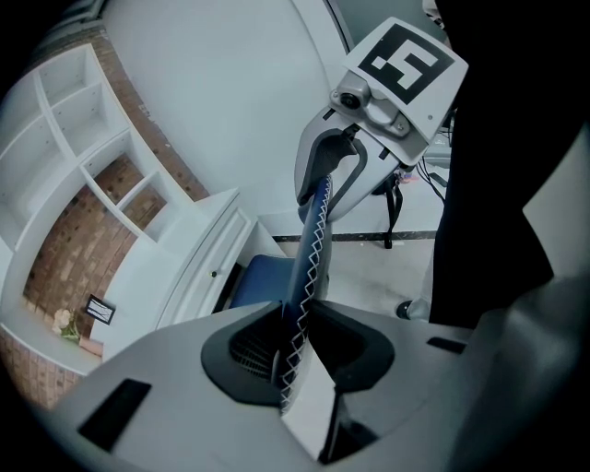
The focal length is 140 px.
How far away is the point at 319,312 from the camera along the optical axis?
0.08 meters

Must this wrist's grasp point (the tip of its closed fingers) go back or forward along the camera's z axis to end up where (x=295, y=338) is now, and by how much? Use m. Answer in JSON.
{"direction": "back", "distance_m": 0.027}

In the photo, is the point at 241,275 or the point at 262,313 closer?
the point at 262,313

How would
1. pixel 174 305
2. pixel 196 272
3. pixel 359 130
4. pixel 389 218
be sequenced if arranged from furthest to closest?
1. pixel 389 218
2. pixel 196 272
3. pixel 174 305
4. pixel 359 130

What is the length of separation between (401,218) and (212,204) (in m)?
1.03

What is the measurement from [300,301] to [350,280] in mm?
879

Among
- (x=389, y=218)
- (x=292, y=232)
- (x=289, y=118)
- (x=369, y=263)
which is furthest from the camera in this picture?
(x=292, y=232)

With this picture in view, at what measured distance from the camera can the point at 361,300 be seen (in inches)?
29.52

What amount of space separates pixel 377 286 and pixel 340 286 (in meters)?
0.23

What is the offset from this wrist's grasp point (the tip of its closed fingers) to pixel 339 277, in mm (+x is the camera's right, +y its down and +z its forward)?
(307, 243, 779)

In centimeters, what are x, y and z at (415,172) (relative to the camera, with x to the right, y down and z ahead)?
(71.6, -35.9, 61.9)

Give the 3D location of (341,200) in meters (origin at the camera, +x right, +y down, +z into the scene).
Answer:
(0.050, -0.035, 0.137)

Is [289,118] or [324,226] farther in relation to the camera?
[289,118]

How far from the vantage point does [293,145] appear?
0.61 metres

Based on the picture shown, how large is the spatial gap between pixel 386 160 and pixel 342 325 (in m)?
0.14

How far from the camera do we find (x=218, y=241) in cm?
42.4

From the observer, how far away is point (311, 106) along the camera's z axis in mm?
447

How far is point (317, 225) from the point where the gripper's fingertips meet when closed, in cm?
6.5

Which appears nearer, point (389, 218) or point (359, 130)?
point (359, 130)

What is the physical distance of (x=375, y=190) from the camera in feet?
2.21

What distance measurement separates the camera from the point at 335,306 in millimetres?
82

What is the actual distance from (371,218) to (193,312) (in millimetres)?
981

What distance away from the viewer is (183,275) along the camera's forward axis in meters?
0.31

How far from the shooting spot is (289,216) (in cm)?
100.5

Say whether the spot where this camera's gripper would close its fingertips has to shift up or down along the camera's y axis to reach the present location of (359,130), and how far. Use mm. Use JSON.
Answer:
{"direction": "up", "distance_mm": 154}

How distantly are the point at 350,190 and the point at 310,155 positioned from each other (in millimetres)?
60

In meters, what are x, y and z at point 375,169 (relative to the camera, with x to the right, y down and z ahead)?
(0.077, -0.061, 0.112)
